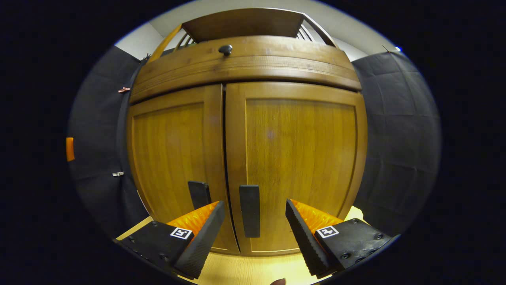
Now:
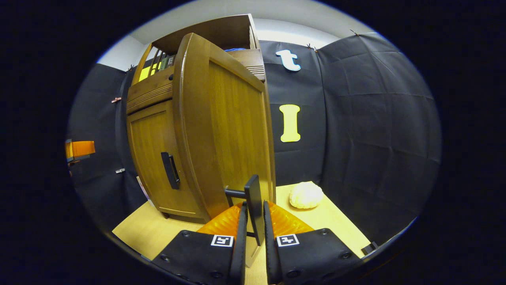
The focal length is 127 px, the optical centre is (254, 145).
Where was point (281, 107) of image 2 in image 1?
hidden
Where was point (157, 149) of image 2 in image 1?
[177, 170]
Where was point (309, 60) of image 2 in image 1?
hidden
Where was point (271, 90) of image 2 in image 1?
hidden
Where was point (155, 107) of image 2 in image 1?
[182, 94]
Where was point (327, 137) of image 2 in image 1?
hidden
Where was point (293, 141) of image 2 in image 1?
hidden
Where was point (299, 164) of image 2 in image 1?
hidden
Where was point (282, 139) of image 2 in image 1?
hidden
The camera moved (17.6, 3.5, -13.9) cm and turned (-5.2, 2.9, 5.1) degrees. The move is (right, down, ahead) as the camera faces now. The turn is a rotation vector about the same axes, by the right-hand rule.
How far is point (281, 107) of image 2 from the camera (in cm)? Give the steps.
Match in image 1: hidden, so can't triangulate
Depth ≈ 90.6 cm
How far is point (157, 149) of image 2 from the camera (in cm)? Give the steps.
Match in image 1: (177, 170)
Lens distortion: too large to triangulate
Depth ≈ 33.8 cm
